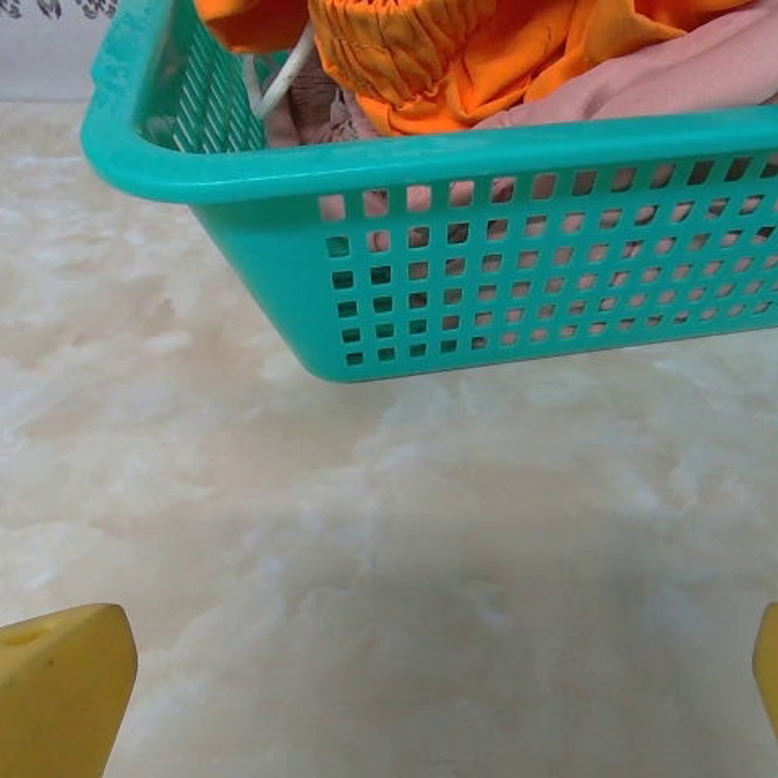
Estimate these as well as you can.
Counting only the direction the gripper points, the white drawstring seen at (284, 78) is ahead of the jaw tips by one hundred seventy-seven millimetres.
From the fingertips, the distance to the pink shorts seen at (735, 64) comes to one hundred forty-eight millimetres.
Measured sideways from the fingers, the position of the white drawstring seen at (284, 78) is fifty-five millimetres left.
